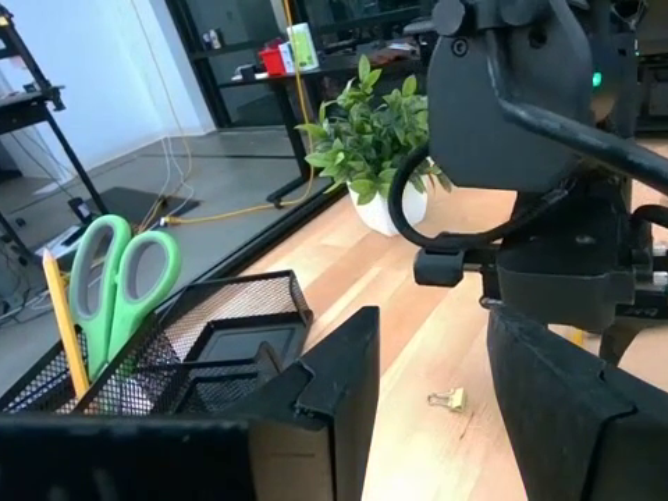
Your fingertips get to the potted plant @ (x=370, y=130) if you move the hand 0.027 m to the left, 0.018 m up and 0.392 m forward.
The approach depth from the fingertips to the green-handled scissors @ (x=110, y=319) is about 0.152 m.
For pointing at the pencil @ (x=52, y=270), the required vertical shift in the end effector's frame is down.
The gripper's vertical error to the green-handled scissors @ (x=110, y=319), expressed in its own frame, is 0.078 m down.
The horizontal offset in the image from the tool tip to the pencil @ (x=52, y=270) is 0.220 m to the left.
